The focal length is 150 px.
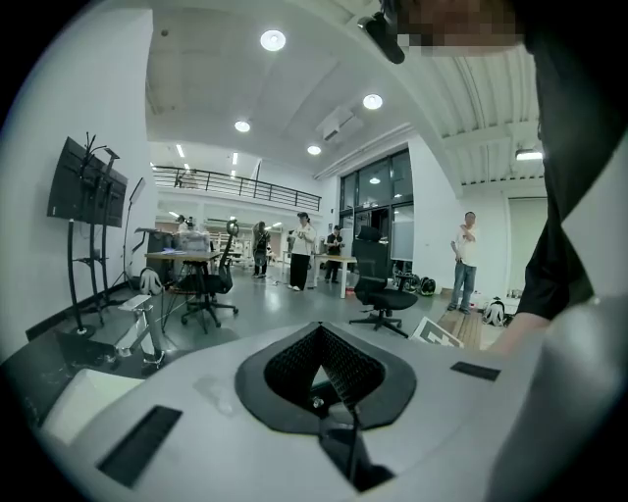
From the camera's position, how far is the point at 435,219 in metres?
3.17

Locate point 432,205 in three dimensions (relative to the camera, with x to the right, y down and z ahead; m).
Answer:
(3.014, -1.196, 3.220)

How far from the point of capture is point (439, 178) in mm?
3004

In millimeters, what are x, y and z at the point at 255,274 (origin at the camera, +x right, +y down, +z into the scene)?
(-1726, 652, 3981)

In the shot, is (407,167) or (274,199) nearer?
(407,167)

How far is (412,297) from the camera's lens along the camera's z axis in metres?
1.30

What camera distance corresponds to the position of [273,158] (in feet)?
19.17

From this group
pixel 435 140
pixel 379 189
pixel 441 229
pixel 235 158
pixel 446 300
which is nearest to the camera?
pixel 435 140

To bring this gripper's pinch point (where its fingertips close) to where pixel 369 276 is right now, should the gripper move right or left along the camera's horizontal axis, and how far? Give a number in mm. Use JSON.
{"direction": "right", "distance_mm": 576}

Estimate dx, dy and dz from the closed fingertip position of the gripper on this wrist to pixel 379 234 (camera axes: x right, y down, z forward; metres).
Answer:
(0.771, -0.256, 1.657)

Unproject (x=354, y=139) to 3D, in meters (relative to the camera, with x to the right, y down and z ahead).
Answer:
(1.488, -4.394, 4.946)

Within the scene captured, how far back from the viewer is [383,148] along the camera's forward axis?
4.34 meters

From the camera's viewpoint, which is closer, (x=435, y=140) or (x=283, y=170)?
(x=435, y=140)

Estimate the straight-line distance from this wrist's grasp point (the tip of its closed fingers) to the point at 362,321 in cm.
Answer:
168.3

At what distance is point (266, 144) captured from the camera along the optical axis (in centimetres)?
539.9

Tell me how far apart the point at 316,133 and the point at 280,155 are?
1.91m

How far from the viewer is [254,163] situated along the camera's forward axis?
6.57 meters

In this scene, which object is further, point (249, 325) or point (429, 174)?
point (429, 174)

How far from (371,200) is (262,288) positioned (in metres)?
4.88

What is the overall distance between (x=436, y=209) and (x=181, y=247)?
542.7 centimetres

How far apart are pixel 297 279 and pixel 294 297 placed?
547 mm

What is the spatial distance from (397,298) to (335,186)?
244.18 inches

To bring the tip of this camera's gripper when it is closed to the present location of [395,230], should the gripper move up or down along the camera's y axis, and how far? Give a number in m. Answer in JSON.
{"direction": "up", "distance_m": 0.717}

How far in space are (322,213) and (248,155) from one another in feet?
14.37

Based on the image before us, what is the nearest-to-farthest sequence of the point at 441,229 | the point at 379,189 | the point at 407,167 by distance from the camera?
the point at 441,229, the point at 407,167, the point at 379,189

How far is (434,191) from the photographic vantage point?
3.15 meters

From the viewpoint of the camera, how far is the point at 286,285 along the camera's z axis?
129.99 inches
